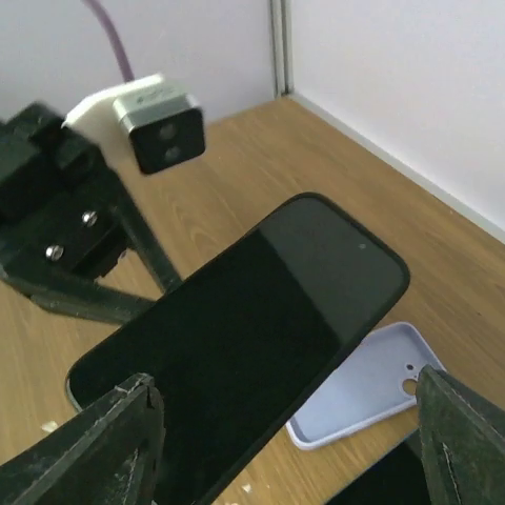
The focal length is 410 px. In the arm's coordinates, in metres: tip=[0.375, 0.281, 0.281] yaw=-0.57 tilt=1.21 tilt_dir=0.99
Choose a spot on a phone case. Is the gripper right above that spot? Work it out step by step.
Phone case: at (362, 394)
Spot straight below the gripper: below the picture
Error right in the picture ≈ 0.069 m
Error up in the picture ≈ 0.119 m
Picture right, in the arm's axes = (cos(yaw), sin(yaw)) = (cos(-0.57), sin(-0.57)) = (0.842, -0.540)
Picture up, in the arm's axes = (-sin(yaw), cos(yaw)) = (0.540, 0.842)
Move = error right × picture right + error up × picture up = 0.069 × (0.842, -0.540) + 0.119 × (0.540, 0.842) = (0.122, 0.063) m
Target = tip + move = (0.375, 0.281) + (0.122, 0.063) = (0.497, 0.344) m
Distance to move = √(0.122² + 0.063²) = 0.137 m
Lined up (within 0.02 m)? 0.137 ≥ 0.02, so no
